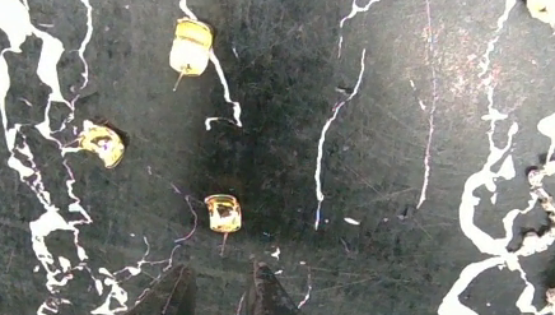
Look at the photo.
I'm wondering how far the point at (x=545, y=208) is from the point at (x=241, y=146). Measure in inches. 3 inches
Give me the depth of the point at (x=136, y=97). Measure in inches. 6 inches
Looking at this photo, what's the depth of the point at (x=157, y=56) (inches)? 6 inches
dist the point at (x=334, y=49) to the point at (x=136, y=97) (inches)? 2 inches
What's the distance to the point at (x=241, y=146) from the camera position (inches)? 6 inches
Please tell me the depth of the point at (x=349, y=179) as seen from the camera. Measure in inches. 6 inches
